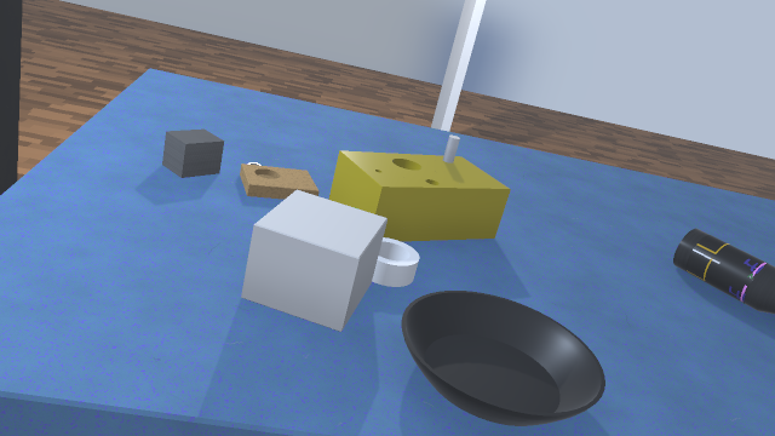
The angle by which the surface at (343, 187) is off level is 90°.
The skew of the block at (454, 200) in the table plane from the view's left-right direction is 30°.
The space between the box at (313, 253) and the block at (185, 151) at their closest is 15.6 centimeters.
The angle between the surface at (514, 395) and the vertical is 90°.
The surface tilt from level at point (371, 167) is 1°.
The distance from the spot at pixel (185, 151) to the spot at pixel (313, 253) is 23.9 centimeters.
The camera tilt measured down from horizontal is 22°.
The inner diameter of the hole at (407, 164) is 2.9 centimeters.
